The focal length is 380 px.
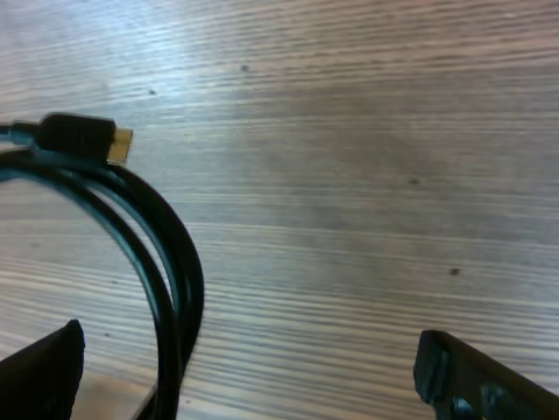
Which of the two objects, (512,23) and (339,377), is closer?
(512,23)

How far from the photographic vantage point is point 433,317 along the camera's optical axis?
0.224 meters

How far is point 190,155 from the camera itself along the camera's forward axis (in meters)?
0.228

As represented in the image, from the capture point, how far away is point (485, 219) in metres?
0.197

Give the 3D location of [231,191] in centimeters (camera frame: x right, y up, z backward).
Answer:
(-3.0, 1.1, -23.0)

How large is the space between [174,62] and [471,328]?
226 mm

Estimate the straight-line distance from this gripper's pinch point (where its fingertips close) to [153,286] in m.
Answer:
0.033

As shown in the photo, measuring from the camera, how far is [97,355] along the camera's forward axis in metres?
0.329

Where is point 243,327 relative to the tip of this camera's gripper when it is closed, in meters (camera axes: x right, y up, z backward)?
(-0.019, -0.049, -0.173)

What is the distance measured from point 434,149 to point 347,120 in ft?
0.148

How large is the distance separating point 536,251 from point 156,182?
217mm

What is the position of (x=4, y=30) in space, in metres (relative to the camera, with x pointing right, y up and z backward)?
(-0.179, 0.117, -0.232)

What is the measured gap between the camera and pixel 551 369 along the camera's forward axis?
0.711 ft

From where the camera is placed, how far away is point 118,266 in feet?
0.919

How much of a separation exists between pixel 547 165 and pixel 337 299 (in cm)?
12.9

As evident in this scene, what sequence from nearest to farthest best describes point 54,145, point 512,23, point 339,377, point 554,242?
point 54,145
point 512,23
point 554,242
point 339,377

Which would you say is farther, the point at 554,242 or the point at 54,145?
the point at 554,242

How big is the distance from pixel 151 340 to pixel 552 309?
269mm

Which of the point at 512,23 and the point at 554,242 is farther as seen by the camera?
the point at 554,242

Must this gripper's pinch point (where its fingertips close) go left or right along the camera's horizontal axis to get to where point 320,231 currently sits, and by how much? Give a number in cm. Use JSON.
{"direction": "right", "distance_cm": 3.0}

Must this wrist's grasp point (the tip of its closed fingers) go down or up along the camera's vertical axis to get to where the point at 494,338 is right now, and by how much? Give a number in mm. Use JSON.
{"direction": "down", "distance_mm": 38}

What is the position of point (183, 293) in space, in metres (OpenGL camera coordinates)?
(-0.029, -0.025, -0.113)

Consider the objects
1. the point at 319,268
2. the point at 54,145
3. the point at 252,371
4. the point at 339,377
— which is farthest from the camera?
the point at 252,371

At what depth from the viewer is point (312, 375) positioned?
0.874 feet

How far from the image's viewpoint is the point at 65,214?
0.904ft

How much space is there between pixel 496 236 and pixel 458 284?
0.033m

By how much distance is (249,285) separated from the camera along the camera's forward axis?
252 mm
